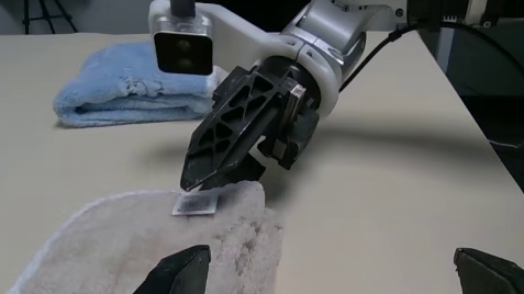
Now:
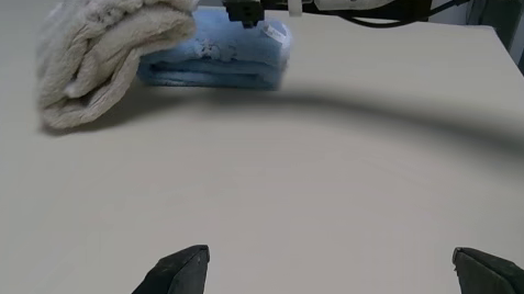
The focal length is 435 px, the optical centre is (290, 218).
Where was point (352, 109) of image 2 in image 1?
hidden
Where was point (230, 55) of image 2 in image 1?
[156, 90]
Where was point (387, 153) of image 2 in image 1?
[320, 174]
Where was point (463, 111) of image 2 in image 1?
[392, 121]
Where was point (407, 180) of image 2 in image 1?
[340, 201]
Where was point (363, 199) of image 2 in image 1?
[298, 226]
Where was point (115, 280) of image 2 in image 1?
out of view
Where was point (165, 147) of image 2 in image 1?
[95, 194]
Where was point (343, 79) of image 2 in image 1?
hidden
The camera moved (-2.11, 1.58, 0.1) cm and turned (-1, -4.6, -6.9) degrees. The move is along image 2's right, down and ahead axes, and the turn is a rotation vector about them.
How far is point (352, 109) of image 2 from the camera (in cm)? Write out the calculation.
Match in image 1: hidden, so can't triangulate
Depth by eye ≈ 41.8 cm
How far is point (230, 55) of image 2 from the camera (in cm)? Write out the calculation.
Match in image 1: (156, 90)
Lens distortion: small
Without the rotation = (156, 90) rotated by (1, 4.6, 6.9) degrees = (209, 71)
Shift in x = 209 - 230 = -21 px
Pixels from centre = 209 - 290 = -81 px
Depth = (focal length · move right - pixels from centre · move ahead) / shift = (435 · (-2.11) - (-81) · 0.1) / (-21) = (-917.85 - (-8.1)) / (-21) = -909.75 / (-21) = 43.3 cm
